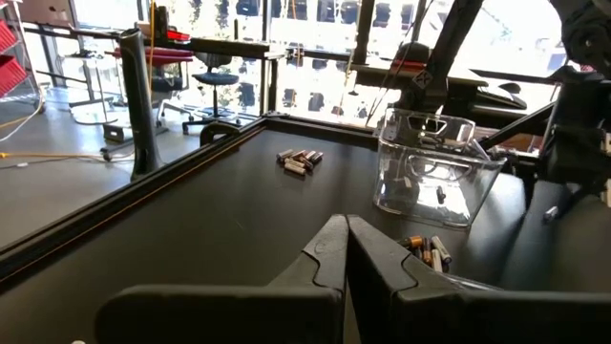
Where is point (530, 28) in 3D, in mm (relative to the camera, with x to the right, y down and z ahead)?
(1961, -1296, 2696)

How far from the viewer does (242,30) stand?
90.58 inches

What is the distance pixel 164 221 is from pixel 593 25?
1.954 feet

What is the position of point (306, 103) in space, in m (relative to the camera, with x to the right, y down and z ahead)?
(-0.013, -0.756, 3.272)

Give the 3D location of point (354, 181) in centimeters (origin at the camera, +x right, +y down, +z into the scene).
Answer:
(8.4, 1.1, 55.7)

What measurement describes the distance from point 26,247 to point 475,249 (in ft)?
1.677

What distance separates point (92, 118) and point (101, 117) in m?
0.103

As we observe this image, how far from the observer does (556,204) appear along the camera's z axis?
538 millimetres

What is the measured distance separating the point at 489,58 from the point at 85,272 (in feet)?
11.239

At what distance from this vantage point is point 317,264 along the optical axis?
0.068 metres

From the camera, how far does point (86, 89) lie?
142.58 inches

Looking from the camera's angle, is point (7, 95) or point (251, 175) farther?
point (7, 95)

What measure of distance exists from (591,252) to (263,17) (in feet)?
10.672

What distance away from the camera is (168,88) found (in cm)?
343.1

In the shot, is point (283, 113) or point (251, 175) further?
point (283, 113)

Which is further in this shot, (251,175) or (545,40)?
(545,40)

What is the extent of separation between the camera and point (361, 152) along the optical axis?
697mm

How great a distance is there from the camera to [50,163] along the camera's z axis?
242.8 cm

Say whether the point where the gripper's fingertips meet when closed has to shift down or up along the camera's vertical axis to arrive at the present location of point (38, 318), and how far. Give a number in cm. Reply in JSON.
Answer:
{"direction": "down", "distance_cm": 10.1}

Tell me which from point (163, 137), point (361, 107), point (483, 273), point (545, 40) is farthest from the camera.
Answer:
point (163, 137)

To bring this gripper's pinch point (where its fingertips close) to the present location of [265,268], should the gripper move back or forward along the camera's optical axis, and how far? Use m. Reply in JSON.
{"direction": "forward", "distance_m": 0.226}

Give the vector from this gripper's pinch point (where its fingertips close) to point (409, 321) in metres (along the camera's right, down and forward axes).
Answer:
(0.007, 0.005, -0.058)

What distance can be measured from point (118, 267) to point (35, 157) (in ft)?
9.857

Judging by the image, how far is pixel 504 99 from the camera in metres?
1.053

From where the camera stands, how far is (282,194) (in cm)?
48.9

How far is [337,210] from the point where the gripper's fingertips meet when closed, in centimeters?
35.4

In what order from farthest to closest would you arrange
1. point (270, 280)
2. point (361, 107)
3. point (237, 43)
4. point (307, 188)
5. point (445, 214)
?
point (237, 43) > point (361, 107) > point (307, 188) > point (445, 214) > point (270, 280)
